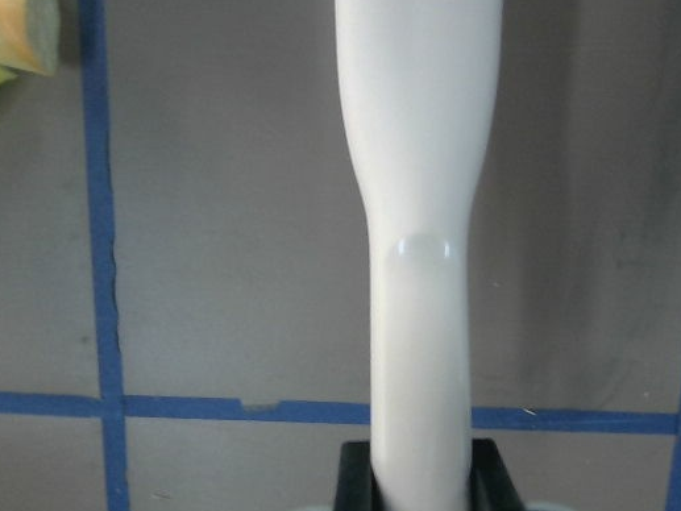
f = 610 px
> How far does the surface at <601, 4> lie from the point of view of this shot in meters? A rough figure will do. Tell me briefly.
Around 0.22 m.
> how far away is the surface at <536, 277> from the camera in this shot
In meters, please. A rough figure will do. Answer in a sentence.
The depth is 0.24 m.
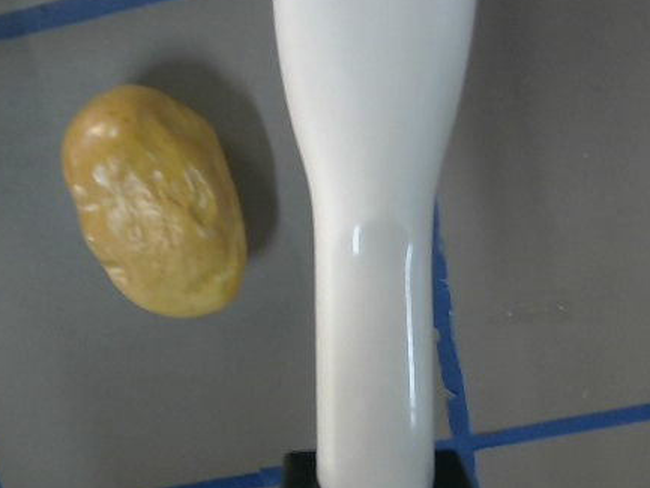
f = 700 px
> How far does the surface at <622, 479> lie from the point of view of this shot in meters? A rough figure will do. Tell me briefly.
Around 0.35 m.
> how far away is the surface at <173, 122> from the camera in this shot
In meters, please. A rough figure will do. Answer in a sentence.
The depth is 0.26 m.
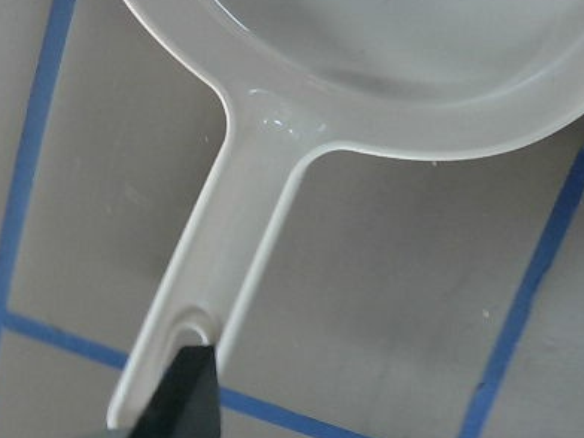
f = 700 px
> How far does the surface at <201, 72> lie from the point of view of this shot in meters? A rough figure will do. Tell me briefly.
Around 0.29 m.
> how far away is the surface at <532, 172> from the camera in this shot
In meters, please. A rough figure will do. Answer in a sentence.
The depth is 0.30 m.
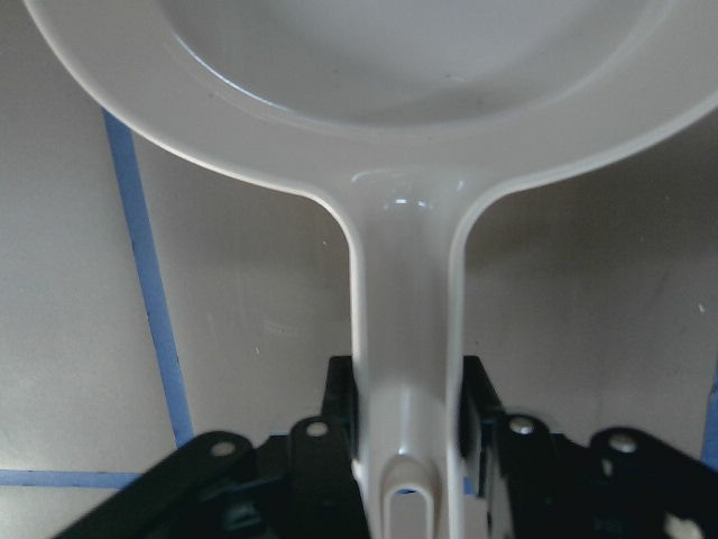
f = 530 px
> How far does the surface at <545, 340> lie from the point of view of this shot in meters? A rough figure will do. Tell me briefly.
Around 0.22 m.
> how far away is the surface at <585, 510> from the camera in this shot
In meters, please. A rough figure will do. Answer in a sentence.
The depth is 0.09 m.
